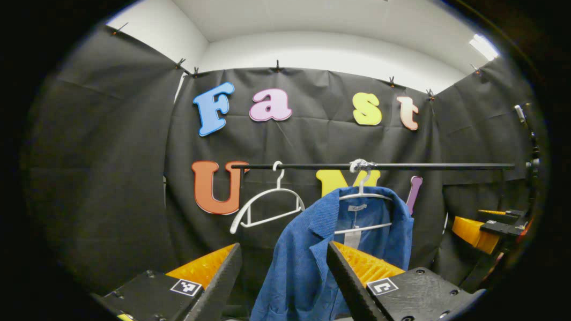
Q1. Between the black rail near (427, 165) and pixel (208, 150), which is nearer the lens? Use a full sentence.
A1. Weighing pixel (208, 150) against the black rail near (427, 165) for camera distance, the nearer is the black rail near (427, 165).

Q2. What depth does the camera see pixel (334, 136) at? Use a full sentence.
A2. The camera is separated from pixel (334, 136) by 0.785 m.

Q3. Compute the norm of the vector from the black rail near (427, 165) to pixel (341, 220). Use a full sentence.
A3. Measured point to point, the black rail near (427, 165) and pixel (341, 220) are 0.237 m apart.

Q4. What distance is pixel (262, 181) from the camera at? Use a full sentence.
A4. Pixel (262, 181) is at a depth of 0.750 m.

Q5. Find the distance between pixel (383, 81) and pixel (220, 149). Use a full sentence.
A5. Pixel (383, 81) and pixel (220, 149) sit about 1.094 m from each other.

